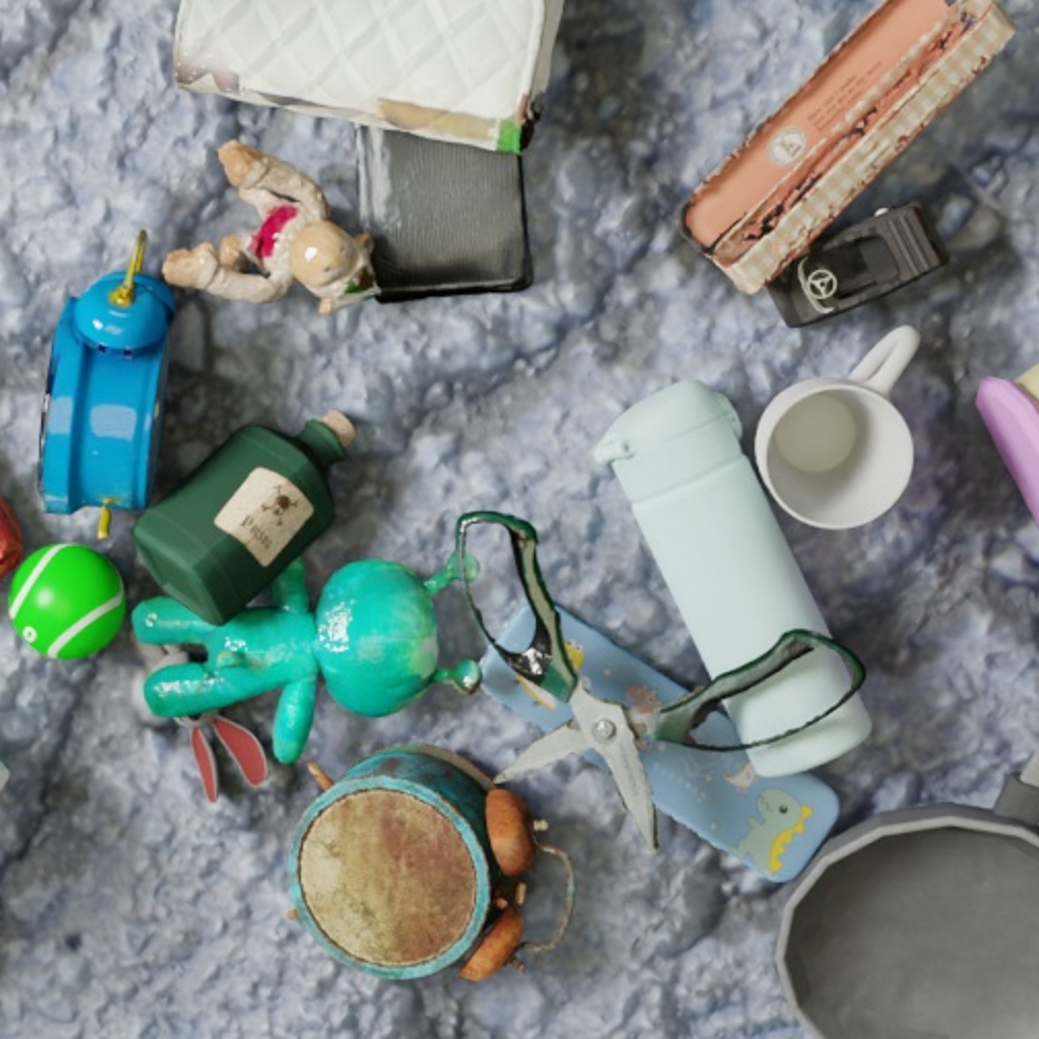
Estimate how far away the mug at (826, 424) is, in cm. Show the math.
Opposite edges: (873, 345), (873, 521)
True size parallel to the image plane ≈ 8.9 cm
Size in pixels = 521 - 345 = 176 px
Focal length ≈ 1890 px
Distance from the camera = focal length * true size / size in pixels = 1890 * 8.9 / 176 = 95.6 cm
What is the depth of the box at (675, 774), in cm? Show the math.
Opposite edges: (491, 651), (806, 865)
True size parallel to the image plane ≈ 20.8 cm
Size in pixels = sqrt((806 - 491)^2 + (865 - 651)^2) = 381 px
Distance from the camera = focal length * true size / size in pixels = 1890 * 20.8 / 381 = 103.2 cm
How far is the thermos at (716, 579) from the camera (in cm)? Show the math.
Opposite edges: (646, 396), (831, 762)
True size parallel to the image plane ≈ 21.5 cm
Size in pixels = sqrt((831 - 646)^2 + (762 - 396)^2) = 410 px
Distance from the camera = focal length * true size / size in pixels = 1890 * 21.5 / 410 = 99.1 cm
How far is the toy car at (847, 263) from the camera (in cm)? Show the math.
Opposite edges: (776, 303), (935, 228)
True size parallel to the image plane ≈ 8.9 cm
Size in pixels = sqrt((935 - 776)^2 + (303 - 228)^2) = 176 px
Distance from the camera = focal length * true size / size in pixels = 1890 * 8.9 / 176 = 95.6 cm
